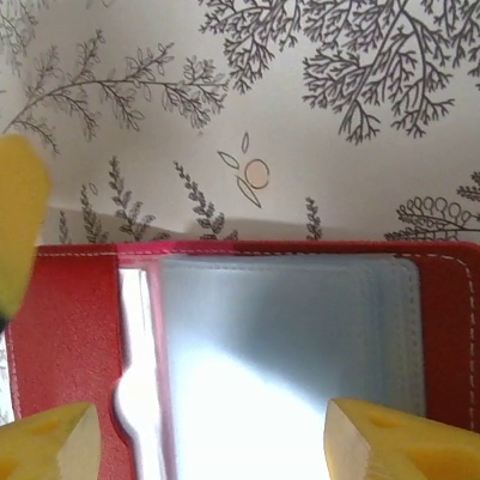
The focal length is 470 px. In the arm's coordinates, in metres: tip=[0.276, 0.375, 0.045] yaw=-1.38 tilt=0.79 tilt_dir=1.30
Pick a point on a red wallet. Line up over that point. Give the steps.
Red wallet: at (64, 334)
Where the gripper would land: (283, 381)
Gap right in the image ≈ -0.083 m
Gap up in the image ≈ -0.003 m
Image right, in the arm's axes = (cos(yaw), sin(yaw)) = (cos(-1.38), sin(-1.38)) = (0.190, -0.982)
Image up, in the arm's axes = (-sin(yaw), cos(yaw)) = (0.982, 0.190)
Move = gap right × image right + gap up × image up = -0.083 × (0.190, -0.982) + (-0.003) × (0.982, 0.190) = (-0.019, 0.081) m
Goal = tip + move = (0.276, 0.375) + (-0.019, 0.081) = (0.257, 0.456) m
Length of the move = √((-0.019)² + 0.081²) = 0.083 m
Lined up to begin with (within 0.02 m)? 0.083 ≥ 0.02, so no
